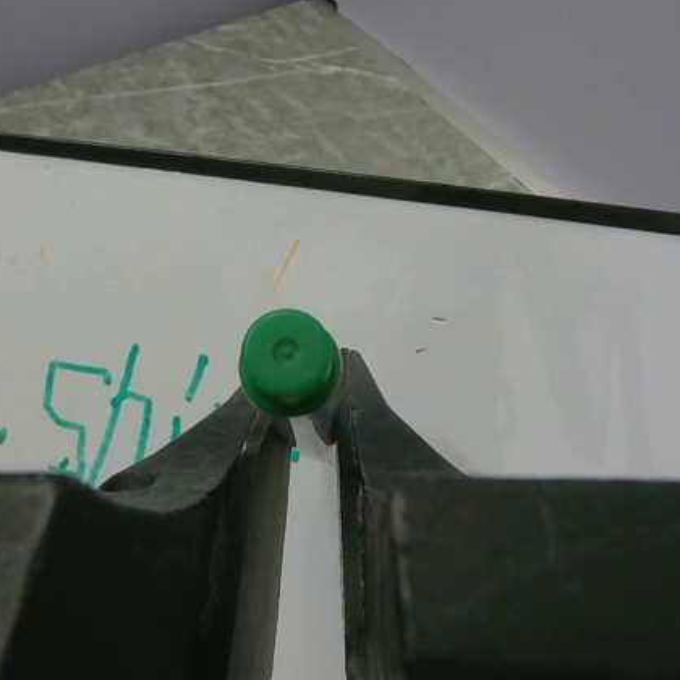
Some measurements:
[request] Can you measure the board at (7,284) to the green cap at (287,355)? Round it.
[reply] 14 cm
